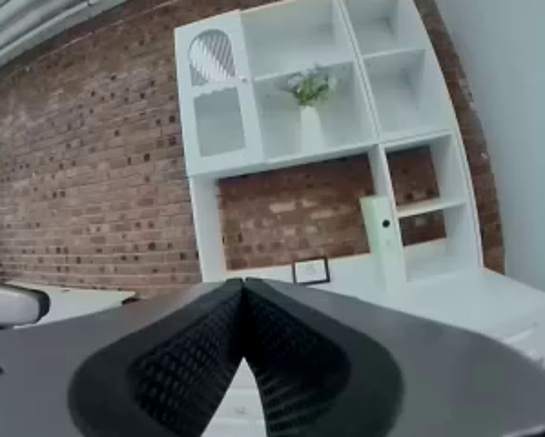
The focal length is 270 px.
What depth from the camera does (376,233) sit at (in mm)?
978

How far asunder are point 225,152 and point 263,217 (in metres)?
0.441

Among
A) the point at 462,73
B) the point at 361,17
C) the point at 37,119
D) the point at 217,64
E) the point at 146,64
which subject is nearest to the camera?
the point at 217,64

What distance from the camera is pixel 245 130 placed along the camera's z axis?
0.968 meters

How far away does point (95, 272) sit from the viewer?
4.988 feet

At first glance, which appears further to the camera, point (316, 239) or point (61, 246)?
point (61, 246)

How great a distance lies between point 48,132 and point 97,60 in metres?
0.633

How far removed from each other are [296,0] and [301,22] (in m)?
0.152

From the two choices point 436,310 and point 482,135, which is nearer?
point 436,310

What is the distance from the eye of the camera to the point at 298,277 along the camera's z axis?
4.014 ft

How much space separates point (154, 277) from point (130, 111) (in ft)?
3.175

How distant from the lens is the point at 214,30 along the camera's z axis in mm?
949

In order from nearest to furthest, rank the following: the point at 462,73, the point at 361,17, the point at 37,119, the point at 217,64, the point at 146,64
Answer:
the point at 217,64 < the point at 361,17 < the point at 462,73 < the point at 146,64 < the point at 37,119

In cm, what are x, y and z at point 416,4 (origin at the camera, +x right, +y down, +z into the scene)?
(83.0, -110.7, 113.3)

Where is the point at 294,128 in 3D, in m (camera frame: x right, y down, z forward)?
(0.104, -0.403, 1.199)

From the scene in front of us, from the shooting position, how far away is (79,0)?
48.44 inches

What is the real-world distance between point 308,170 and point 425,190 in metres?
0.556

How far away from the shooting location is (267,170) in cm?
120.6

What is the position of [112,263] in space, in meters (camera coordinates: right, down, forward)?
(-0.925, 0.297, 1.493)

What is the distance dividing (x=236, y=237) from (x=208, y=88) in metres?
0.721

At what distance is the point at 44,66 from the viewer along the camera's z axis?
1.498m

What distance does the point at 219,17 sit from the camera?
3.080ft

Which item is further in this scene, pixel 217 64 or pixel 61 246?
pixel 61 246
